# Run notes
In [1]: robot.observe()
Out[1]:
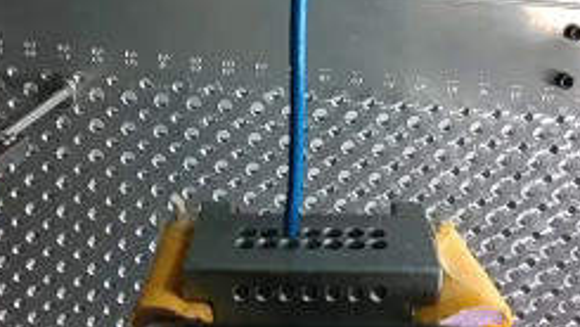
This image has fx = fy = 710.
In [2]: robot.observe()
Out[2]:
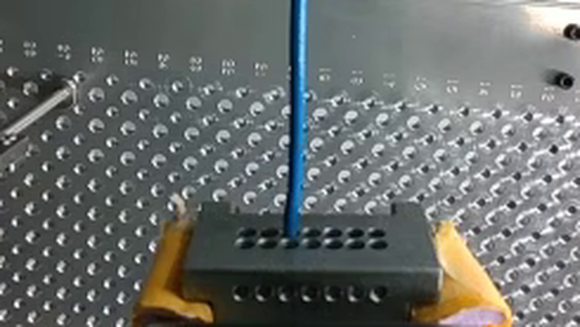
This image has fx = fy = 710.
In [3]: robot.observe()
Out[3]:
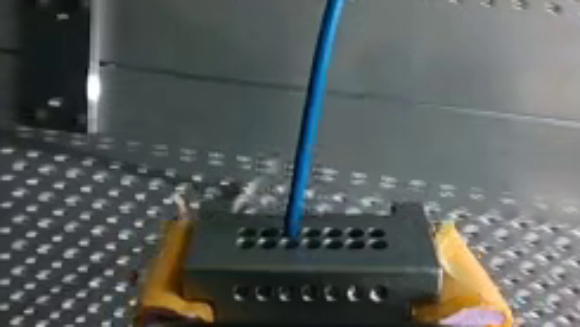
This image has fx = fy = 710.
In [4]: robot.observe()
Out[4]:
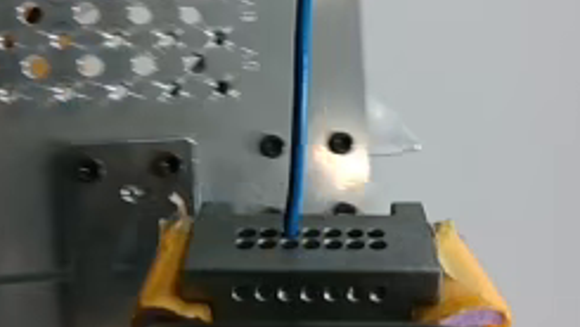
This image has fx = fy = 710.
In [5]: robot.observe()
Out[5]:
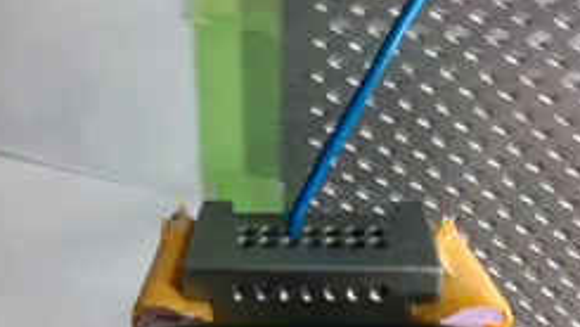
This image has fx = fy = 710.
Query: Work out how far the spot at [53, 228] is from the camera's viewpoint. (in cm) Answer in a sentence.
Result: It's about 50.2 cm away.
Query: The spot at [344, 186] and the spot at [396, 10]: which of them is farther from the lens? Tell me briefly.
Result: Probably the spot at [344, 186].
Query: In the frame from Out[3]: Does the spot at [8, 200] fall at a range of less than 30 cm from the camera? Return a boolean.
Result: False
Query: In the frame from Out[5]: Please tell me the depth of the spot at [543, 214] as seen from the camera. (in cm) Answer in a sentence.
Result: The spot at [543, 214] sits about 39.6 cm away.
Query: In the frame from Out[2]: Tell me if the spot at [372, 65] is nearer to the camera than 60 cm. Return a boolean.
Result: True
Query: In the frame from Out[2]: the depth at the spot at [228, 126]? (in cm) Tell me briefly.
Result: Around 45.0 cm.
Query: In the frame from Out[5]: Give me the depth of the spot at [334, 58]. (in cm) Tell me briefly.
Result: About 38.3 cm.
